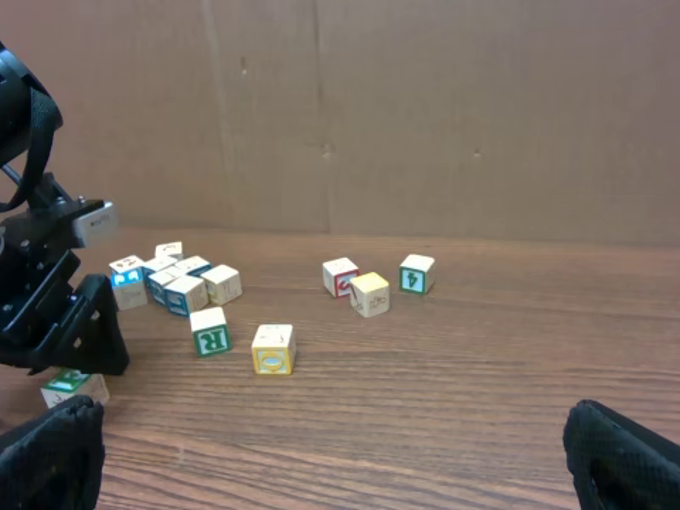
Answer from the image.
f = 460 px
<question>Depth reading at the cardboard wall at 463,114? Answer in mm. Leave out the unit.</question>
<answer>545</answer>
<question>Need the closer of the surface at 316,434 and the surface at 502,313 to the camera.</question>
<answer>surface at 316,434</answer>
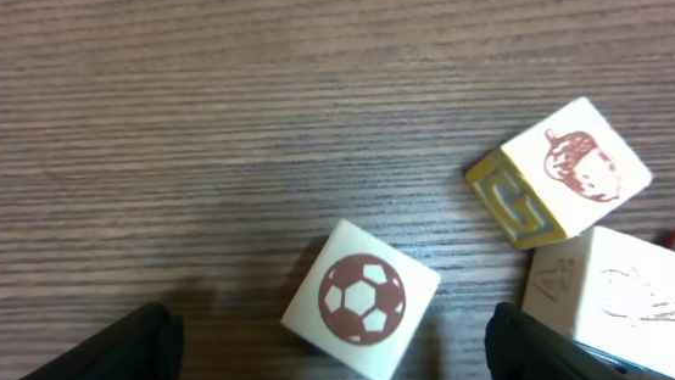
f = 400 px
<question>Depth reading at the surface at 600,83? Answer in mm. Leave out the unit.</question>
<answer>151</answer>
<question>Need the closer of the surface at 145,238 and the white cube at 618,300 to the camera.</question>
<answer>white cube at 618,300</answer>
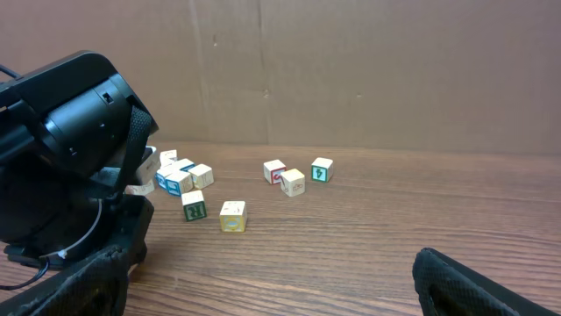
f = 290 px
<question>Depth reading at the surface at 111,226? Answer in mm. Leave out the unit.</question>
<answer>243</answer>
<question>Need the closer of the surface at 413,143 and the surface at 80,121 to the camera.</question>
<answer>surface at 80,121</answer>
